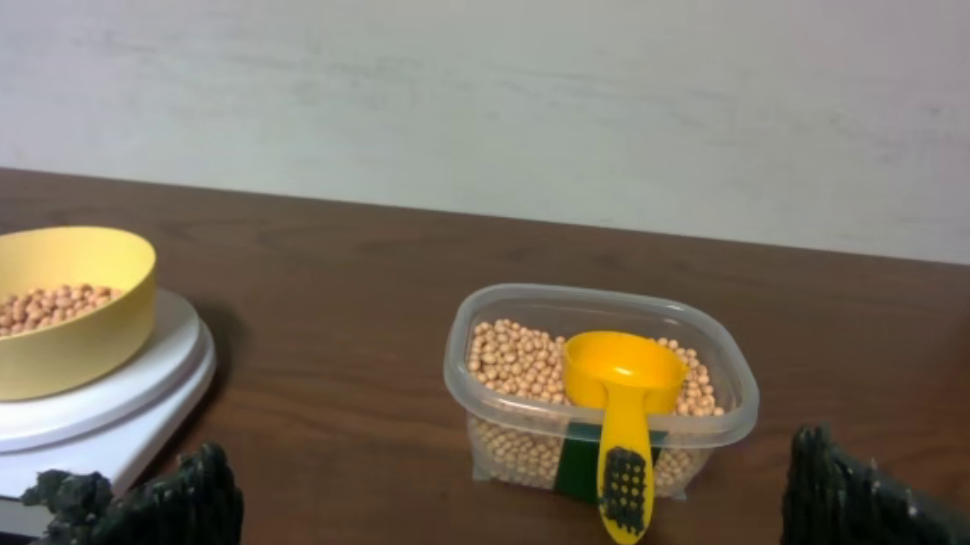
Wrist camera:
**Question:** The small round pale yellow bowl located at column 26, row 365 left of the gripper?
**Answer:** Yep.

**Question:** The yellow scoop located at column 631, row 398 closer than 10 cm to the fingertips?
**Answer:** Nope.

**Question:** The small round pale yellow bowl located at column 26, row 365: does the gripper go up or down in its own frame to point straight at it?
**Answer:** The gripper should go down.

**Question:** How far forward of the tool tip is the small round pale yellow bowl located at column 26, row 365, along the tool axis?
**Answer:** 14.3 cm in the pointing direction.

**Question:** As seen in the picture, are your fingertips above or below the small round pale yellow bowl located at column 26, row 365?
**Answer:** In the picture, the fingertips are below the small round pale yellow bowl located at column 26, row 365.

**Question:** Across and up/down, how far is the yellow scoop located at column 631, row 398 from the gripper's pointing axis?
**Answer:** Move the gripper 6.0 cm right and 7.6 cm down.

